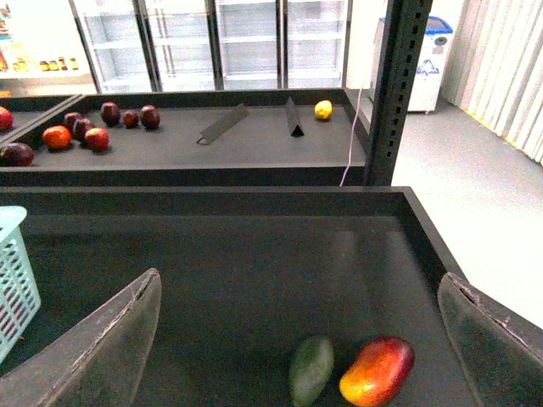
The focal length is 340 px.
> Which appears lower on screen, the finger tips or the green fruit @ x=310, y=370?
the green fruit @ x=310, y=370
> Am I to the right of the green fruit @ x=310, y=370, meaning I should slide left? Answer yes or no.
no
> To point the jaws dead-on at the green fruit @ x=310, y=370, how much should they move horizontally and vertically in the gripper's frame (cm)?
4.3 to the right, then 33.9 down
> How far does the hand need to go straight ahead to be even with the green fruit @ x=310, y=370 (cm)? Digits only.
20.1
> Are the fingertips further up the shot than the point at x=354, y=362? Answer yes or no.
yes
